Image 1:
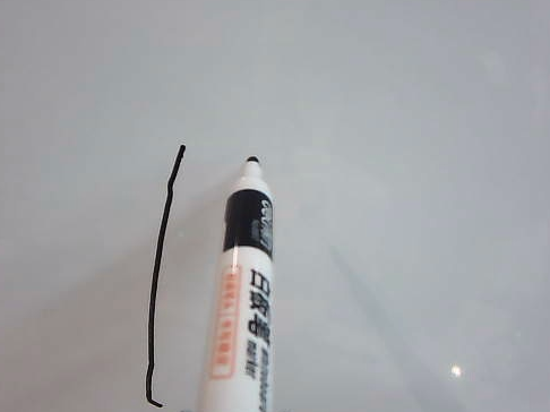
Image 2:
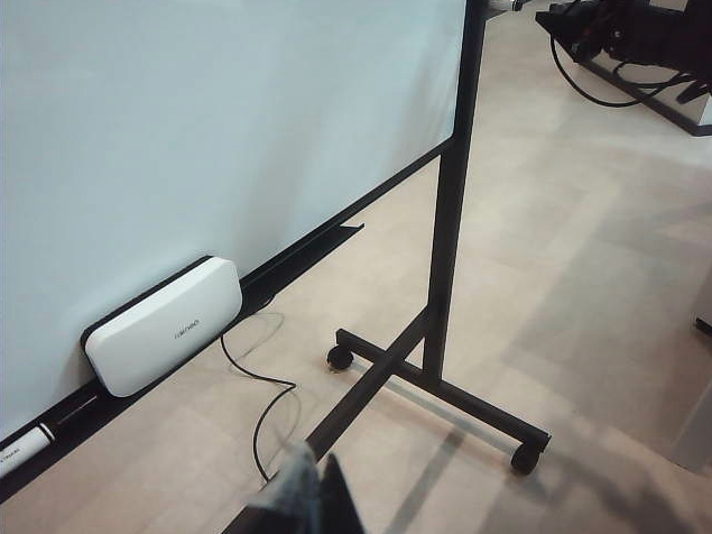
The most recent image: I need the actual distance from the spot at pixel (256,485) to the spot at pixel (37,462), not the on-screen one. 30.1 inches
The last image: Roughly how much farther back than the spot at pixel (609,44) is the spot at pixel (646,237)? 43.6 inches
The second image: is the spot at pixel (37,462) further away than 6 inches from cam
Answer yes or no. Yes
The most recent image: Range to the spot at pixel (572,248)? 64.8 inches
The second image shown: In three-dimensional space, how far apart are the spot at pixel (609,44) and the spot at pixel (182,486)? 42.0 inches
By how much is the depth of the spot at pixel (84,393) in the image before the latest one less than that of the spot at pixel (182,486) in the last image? 31.0 inches
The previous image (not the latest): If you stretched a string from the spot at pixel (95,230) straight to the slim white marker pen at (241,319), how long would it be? 5.9 inches
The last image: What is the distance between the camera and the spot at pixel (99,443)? 45.0 inches
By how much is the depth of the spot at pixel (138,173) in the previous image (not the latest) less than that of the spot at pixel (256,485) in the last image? 32.4 inches
